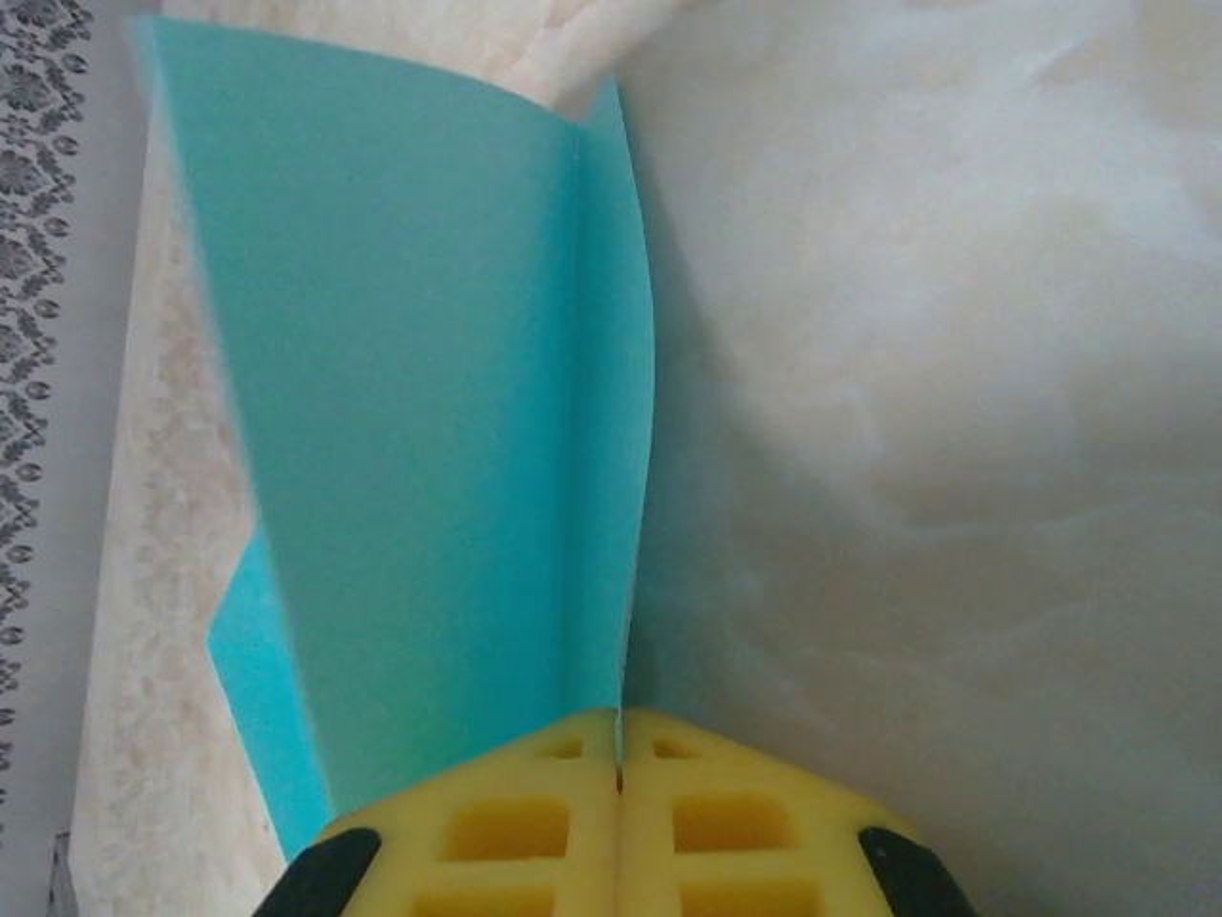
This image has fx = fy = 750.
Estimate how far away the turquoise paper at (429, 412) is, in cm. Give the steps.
Actual span ≈ 5.5 cm
Endpoints: (242, 434), (652, 388)
Apparent span = √((652 − 242)² + (434 − 388)²) = 413 px
Depth = focal length × actual span ÷ apparent span = 750 × 5.5 ÷ 413 = 10.0 cm
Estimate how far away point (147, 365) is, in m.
0.43
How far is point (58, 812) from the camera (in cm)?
56.2
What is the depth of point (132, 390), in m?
0.47
